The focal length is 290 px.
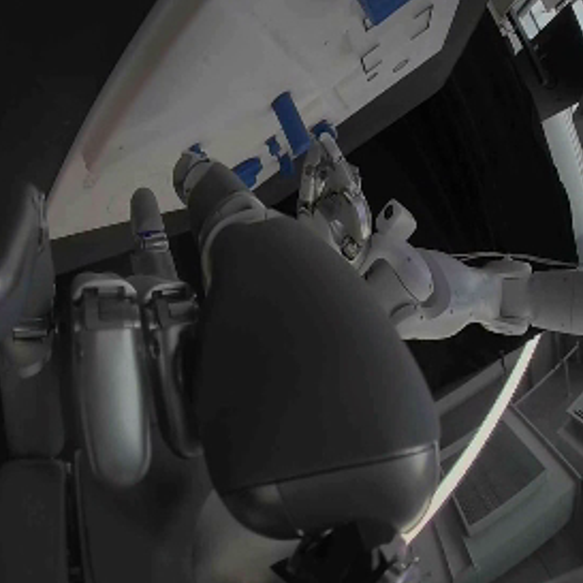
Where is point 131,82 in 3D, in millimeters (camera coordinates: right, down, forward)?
(-63, -69, 92)

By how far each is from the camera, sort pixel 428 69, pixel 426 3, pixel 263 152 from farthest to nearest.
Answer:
pixel 428 69, pixel 263 152, pixel 426 3

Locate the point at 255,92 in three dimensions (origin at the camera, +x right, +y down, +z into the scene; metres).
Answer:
(-0.019, -0.098, 0.160)

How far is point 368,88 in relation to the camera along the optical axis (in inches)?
12.38

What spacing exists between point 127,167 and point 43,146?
0.163 ft

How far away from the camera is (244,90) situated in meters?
0.151

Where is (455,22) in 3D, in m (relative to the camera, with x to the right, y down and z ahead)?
(0.228, -0.256, 0.279)

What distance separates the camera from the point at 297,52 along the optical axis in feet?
0.536

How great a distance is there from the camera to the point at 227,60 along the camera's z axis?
0.114 m

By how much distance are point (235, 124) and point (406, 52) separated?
0.215 meters

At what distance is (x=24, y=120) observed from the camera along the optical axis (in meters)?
0.076

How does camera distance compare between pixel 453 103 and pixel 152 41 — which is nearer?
pixel 152 41

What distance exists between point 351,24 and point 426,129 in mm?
1401

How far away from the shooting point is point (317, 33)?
155 millimetres

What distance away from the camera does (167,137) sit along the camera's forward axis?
0.142 m

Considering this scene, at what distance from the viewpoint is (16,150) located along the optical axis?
0.277ft

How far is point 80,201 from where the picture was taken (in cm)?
16.0

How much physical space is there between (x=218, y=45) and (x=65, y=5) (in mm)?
64

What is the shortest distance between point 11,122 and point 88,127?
1.51 inches

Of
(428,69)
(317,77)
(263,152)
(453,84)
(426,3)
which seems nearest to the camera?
(426,3)

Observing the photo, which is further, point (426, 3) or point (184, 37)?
point (426, 3)

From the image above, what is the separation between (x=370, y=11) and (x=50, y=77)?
0.473 ft

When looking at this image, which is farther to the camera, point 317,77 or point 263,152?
point 263,152
